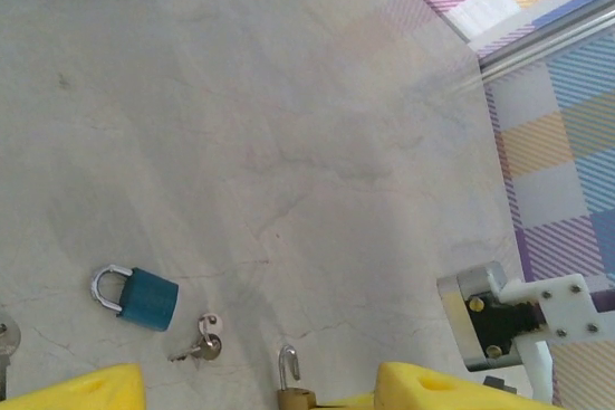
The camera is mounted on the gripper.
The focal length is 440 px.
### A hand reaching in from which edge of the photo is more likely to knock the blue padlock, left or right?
left

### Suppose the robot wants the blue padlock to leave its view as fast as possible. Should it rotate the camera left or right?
right

